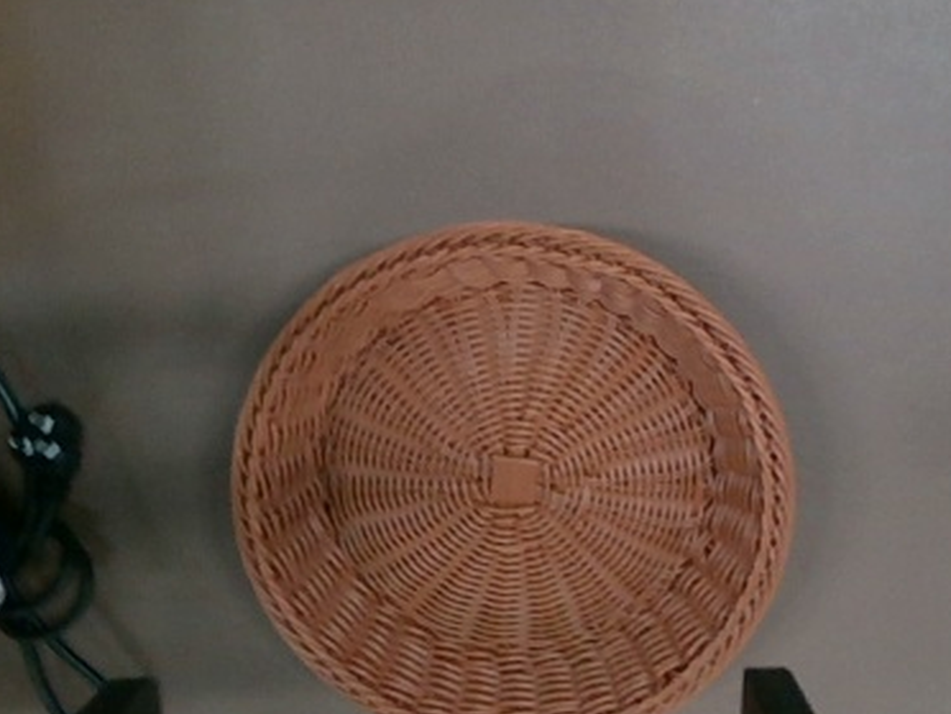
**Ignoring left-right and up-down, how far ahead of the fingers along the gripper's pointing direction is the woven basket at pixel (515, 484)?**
Approx. 38cm.

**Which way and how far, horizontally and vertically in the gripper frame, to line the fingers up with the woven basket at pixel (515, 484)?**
Left by 3cm; down by 9cm.

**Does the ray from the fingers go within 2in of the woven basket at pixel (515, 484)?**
no

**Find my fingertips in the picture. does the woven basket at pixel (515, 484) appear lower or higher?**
Higher.

